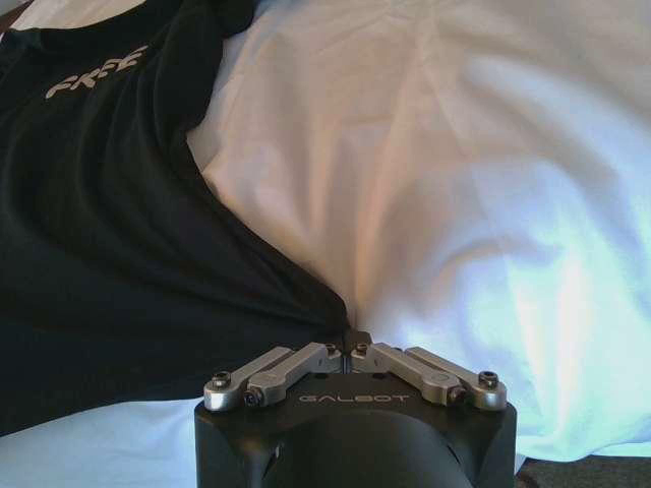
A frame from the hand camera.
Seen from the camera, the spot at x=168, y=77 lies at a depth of 370 millimetres.
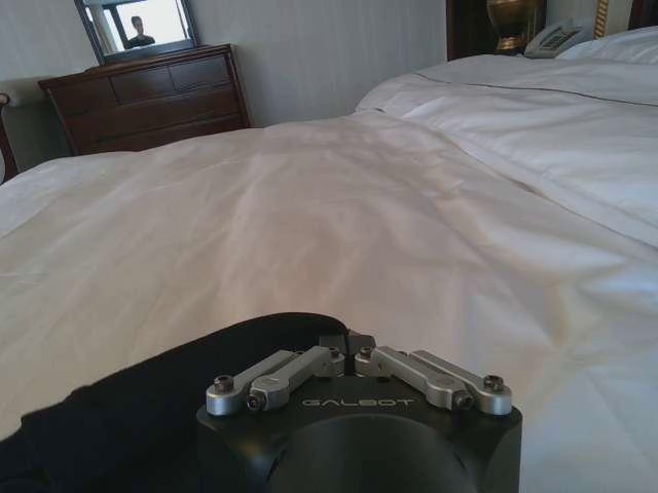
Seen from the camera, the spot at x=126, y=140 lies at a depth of 2563 millimetres.
